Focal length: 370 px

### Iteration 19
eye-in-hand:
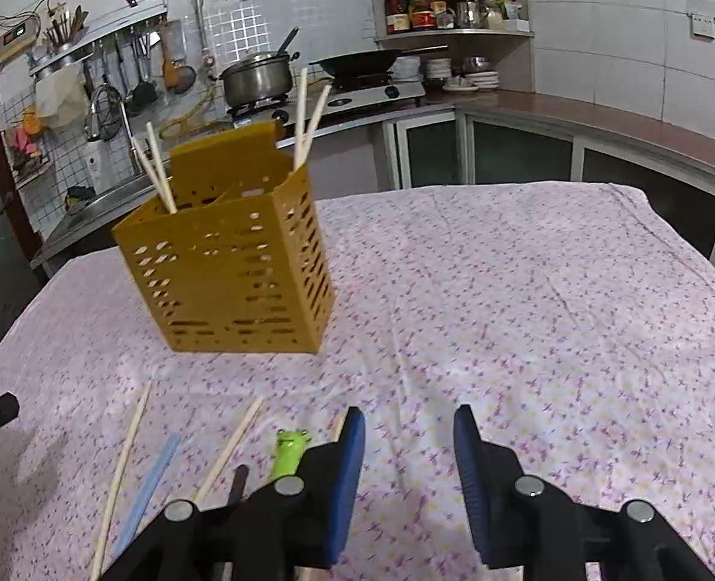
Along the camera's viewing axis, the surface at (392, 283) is 1.1 feet out.
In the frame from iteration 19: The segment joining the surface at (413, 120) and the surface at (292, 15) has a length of 2.7 feet.

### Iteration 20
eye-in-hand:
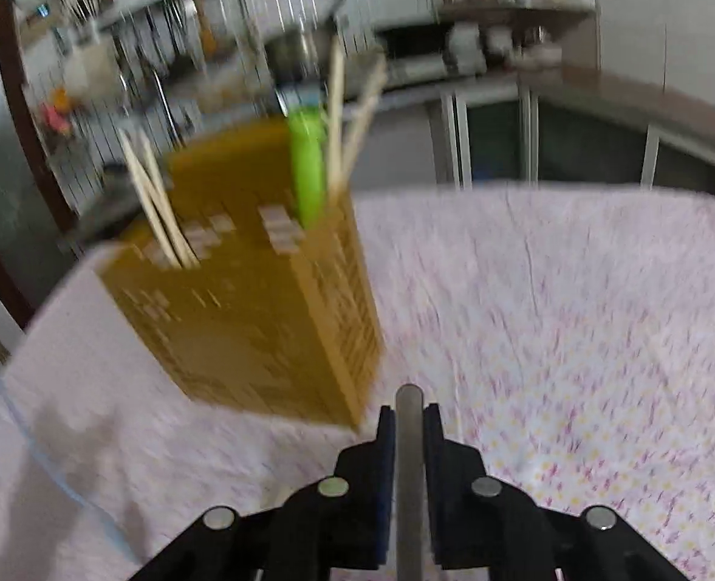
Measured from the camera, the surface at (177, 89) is 3.8 feet away.
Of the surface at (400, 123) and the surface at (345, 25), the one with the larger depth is the surface at (345, 25).
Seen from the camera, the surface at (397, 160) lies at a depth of 3.8 feet.
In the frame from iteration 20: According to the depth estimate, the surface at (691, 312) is 0.7 feet from the camera.
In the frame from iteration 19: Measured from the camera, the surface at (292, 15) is 4.4 feet away.

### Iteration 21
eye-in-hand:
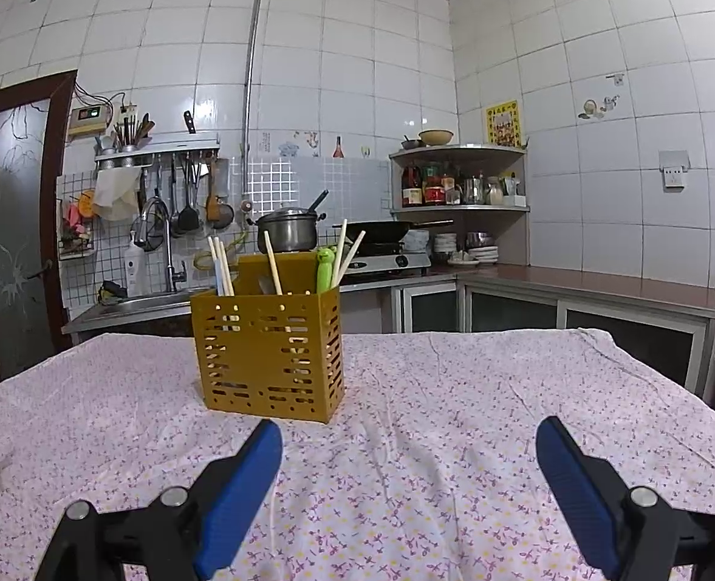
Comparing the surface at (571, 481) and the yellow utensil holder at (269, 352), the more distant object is the yellow utensil holder at (269, 352).
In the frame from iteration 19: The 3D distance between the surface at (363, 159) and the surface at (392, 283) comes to 3.4 feet.
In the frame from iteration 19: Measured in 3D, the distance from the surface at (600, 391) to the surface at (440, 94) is 5.3 feet.
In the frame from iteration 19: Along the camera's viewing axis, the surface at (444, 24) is 4.5 feet out.
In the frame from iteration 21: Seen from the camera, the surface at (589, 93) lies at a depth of 4.5 feet.
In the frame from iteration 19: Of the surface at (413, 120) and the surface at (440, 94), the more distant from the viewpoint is the surface at (440, 94).
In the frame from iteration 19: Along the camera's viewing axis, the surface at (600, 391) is 0.7 feet out.
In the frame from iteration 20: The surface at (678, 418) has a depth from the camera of 0.5 feet.
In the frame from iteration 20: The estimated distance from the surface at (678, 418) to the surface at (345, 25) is 5.5 feet.
